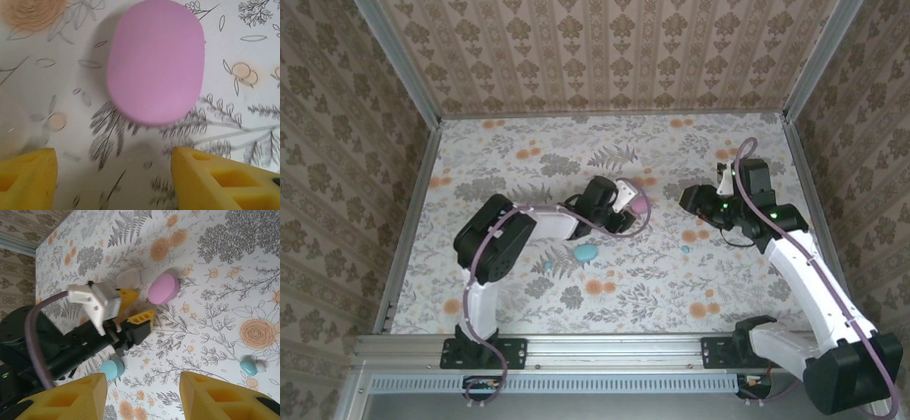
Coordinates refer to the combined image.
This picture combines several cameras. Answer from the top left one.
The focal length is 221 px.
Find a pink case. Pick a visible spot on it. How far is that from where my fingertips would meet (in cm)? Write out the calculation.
Where the fingertips would meet: at (114, 157), depth ≈ 9.4 cm
Pink case: at (156, 62), depth ≈ 9.2 cm
Ahead = object depth − fingertip depth = 9.2 − 9.4 = -0.2 cm
Right of the fingertips ≈ 1.8 cm
Down from the fingertips ≈ -4.0 cm
Total distance = √(ahead² + right² + down²) = √((-0.2)² + 1.8² + (-4.0)²) = 4.4 cm
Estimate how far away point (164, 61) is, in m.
0.093
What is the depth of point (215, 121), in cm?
10.7
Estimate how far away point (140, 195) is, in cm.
9.8
